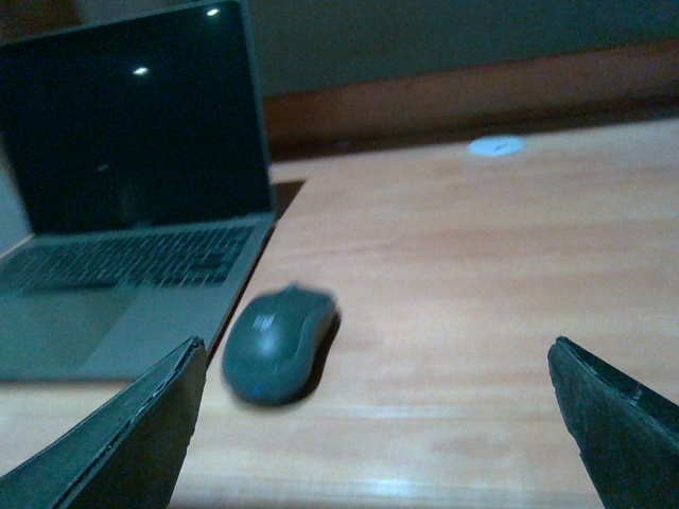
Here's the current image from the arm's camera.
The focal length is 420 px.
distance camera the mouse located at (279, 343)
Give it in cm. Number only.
24.5
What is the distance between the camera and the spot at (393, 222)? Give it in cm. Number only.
41.2
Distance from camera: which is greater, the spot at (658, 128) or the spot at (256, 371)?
spot at (658, 128)
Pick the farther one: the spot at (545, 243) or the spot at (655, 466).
spot at (545, 243)
